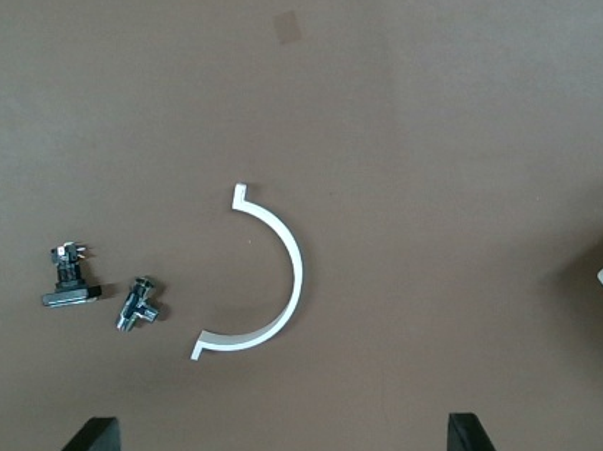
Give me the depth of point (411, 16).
55.6 centimeters
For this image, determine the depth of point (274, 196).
59.2 centimeters
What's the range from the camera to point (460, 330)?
60.2 centimeters
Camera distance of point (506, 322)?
59.8 centimeters
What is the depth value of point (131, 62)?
57.8 centimeters
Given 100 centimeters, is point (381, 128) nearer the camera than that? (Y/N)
Y
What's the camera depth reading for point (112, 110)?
58.6 centimeters
